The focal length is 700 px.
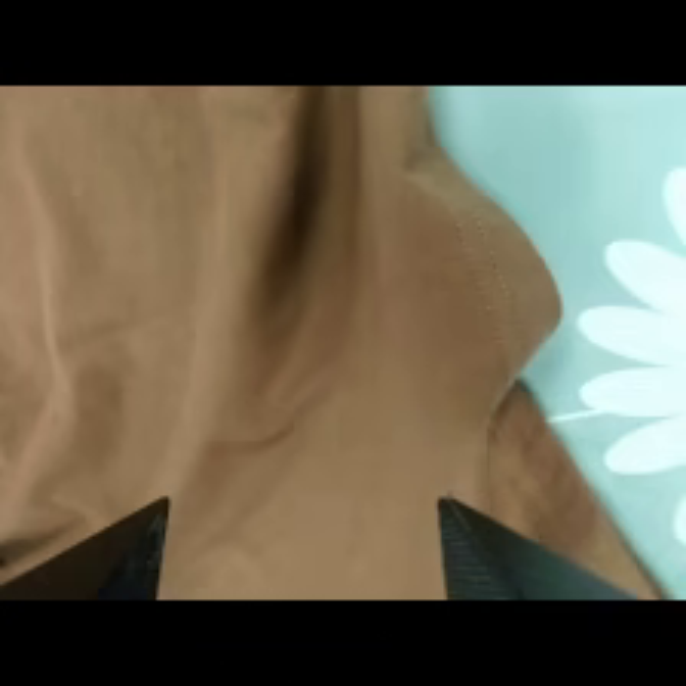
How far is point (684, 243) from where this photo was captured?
200 mm

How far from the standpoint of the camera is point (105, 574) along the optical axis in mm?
145

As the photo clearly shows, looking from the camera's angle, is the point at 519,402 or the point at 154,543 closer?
the point at 154,543

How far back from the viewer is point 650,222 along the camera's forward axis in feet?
0.666

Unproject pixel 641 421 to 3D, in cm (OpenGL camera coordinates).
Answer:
(10.7, -1.2, -21.9)

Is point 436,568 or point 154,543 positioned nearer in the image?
point 154,543

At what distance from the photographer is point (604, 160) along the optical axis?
0.204m

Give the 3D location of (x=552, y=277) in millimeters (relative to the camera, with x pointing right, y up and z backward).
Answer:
(79, 32, -218)

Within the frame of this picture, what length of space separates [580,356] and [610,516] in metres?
0.055

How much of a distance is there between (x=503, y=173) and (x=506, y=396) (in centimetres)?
7.3

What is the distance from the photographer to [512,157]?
0.709 ft

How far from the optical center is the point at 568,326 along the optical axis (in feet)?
0.729

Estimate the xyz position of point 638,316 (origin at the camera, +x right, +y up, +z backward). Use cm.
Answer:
(10.2, 1.9, -21.1)

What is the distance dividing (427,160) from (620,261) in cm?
6.6

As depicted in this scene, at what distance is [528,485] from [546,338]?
0.176ft

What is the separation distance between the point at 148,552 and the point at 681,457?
162 mm

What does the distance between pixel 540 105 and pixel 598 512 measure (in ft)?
0.428

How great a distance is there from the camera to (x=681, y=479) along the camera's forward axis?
0.716ft

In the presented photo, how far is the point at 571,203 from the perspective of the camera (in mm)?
212

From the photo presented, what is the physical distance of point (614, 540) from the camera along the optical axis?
0.232 meters
